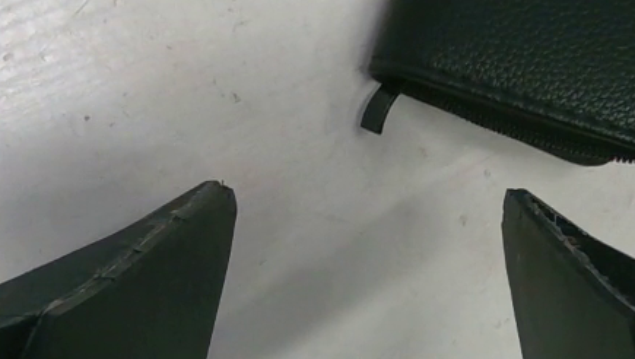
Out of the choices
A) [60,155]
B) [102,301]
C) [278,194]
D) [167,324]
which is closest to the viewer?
[102,301]

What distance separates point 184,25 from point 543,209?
10.2 cm

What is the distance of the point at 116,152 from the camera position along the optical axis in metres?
0.162

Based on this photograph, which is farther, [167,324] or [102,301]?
[167,324]

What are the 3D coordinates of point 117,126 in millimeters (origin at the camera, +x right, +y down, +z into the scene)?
(-49, -14, 162)

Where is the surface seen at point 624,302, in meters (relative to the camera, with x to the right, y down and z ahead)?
(0.039, 0.016, 0.077)

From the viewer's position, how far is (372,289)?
7.61 inches

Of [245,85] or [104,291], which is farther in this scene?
[245,85]

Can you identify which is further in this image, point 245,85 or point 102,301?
point 245,85

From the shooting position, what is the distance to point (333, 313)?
18.9cm

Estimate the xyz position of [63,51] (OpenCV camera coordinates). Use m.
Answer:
(-0.060, -0.031, 0.156)

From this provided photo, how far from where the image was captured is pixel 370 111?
18.7 cm

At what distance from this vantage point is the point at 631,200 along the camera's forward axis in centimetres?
23.5

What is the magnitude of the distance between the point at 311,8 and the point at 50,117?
0.074 meters

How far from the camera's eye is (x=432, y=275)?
0.201m

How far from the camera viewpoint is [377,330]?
0.639ft

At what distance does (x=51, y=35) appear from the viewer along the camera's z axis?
0.155m

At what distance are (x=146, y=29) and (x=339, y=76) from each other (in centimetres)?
5.4

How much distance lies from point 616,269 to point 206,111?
0.370 ft

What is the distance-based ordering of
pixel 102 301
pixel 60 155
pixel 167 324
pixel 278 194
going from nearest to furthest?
pixel 102 301, pixel 167 324, pixel 60 155, pixel 278 194

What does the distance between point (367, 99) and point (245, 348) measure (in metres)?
0.078

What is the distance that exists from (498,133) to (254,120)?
0.277 feet

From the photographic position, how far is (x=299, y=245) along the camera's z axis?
183 mm
